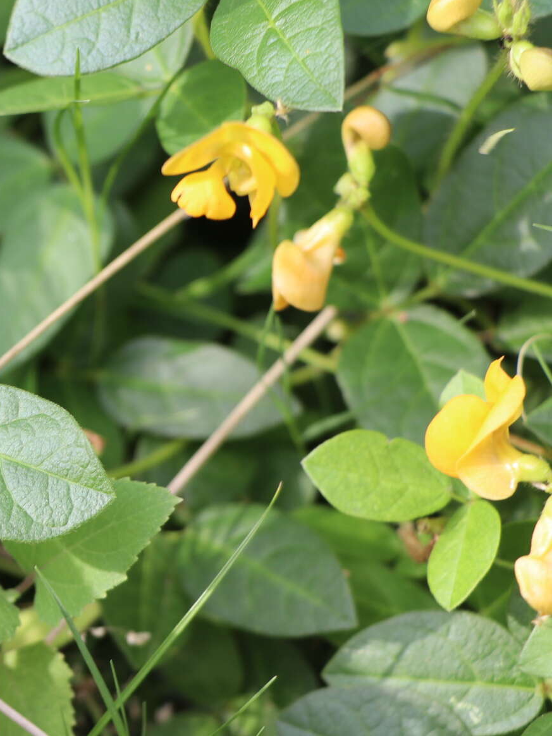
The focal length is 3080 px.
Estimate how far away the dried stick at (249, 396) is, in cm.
58.1
